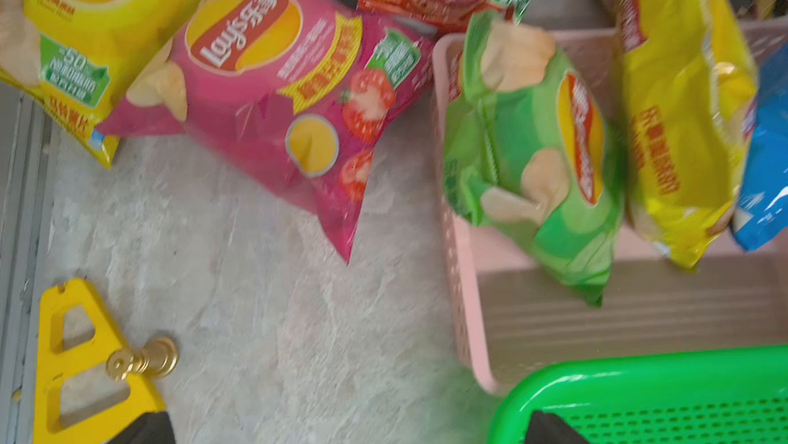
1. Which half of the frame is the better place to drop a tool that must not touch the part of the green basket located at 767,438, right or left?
left
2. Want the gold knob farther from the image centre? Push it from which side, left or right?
right
